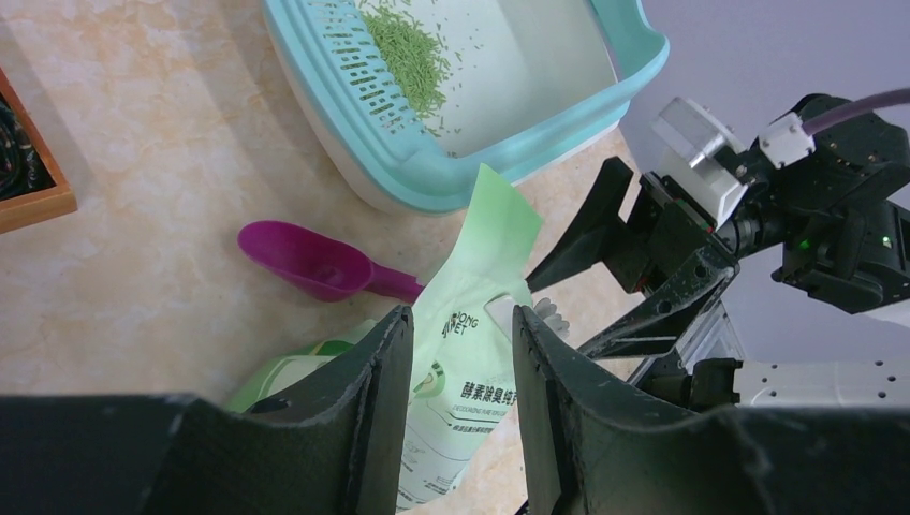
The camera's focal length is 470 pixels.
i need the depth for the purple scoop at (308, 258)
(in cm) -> 42.9 cm
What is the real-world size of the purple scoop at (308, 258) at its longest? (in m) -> 0.139 m
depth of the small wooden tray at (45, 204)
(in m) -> 0.313 m
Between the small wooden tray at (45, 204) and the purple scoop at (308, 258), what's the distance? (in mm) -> 187 mm
